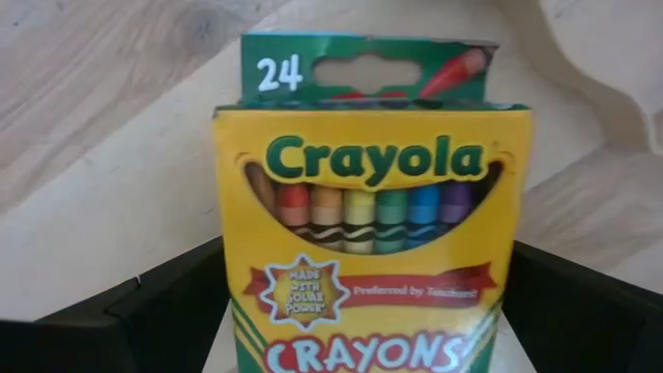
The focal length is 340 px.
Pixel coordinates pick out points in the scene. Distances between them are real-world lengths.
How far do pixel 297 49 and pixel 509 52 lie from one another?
0.198 ft

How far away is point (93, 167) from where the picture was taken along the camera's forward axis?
0.324 feet

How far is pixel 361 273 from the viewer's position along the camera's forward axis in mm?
76

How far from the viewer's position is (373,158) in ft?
0.228

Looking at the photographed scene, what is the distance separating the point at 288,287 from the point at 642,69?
0.396 feet

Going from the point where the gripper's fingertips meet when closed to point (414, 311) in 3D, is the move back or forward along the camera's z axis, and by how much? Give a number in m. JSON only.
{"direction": "back", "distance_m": 0.030}

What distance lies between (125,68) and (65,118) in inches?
0.91

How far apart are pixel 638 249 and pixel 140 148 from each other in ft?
0.562

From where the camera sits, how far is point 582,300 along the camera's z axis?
0.069 meters

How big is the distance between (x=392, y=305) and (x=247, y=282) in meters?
0.034

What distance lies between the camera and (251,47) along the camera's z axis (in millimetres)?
89

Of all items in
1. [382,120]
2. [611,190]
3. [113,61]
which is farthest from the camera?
[611,190]

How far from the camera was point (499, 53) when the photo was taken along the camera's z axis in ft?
0.314

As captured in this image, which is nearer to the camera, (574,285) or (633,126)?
(574,285)

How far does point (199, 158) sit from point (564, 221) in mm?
122

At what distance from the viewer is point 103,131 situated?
96 mm

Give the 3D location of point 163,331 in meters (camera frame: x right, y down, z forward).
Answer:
(-0.035, 0.029, 0.068)

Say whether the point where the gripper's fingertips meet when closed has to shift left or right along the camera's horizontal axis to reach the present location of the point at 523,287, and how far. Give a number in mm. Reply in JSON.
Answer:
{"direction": "right", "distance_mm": 40}

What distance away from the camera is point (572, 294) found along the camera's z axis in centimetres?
7.2

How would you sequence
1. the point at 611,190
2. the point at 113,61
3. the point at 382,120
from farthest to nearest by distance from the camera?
the point at 611,190 → the point at 113,61 → the point at 382,120

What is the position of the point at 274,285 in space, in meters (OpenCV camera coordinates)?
(-0.014, 0.022, 0.077)

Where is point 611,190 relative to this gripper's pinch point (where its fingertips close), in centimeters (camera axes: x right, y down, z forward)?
(8.3, -1.9, 0.2)

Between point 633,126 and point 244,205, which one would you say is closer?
point 244,205

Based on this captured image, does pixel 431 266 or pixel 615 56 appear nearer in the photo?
pixel 431 266

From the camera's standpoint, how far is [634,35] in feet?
0.317

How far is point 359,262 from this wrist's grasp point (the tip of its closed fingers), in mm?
34

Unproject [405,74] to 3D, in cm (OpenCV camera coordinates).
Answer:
(2.0, -3.3, 9.4)
